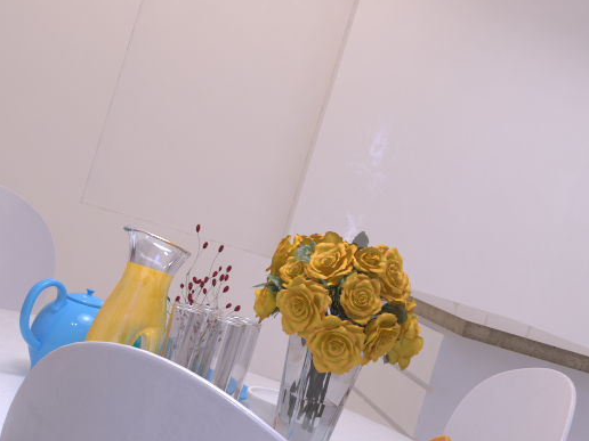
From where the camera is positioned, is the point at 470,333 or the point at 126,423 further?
the point at 470,333

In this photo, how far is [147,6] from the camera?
6.02 meters

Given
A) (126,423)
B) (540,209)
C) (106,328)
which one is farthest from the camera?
(540,209)

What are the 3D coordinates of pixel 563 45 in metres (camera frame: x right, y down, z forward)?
(1.69, -1.10, 6.37)

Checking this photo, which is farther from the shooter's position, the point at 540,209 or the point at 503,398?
the point at 540,209

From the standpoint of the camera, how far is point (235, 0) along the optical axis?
20.1 ft

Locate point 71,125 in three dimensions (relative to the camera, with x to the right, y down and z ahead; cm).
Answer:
(-129, -55, 584)

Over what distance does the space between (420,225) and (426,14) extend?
129 cm

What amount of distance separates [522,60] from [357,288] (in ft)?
17.4

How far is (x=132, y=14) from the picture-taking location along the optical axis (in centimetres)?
587

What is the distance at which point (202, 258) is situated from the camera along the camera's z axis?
603 centimetres

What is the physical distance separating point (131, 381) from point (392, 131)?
5538mm

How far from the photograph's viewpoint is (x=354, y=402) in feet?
11.3

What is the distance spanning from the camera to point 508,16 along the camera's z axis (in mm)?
6296

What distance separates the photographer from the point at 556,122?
21.0 ft

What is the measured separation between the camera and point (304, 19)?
6.20 meters

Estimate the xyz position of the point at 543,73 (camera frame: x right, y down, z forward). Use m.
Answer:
(1.56, -0.92, 6.36)

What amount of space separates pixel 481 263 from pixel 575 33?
5.15 ft

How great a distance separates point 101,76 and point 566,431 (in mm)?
4647

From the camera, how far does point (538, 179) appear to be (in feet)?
21.0

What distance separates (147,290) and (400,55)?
5.02m

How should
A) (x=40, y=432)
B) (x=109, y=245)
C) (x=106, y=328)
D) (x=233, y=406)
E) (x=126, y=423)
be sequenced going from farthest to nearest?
(x=109, y=245), (x=106, y=328), (x=40, y=432), (x=126, y=423), (x=233, y=406)

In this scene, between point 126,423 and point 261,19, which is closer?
point 126,423
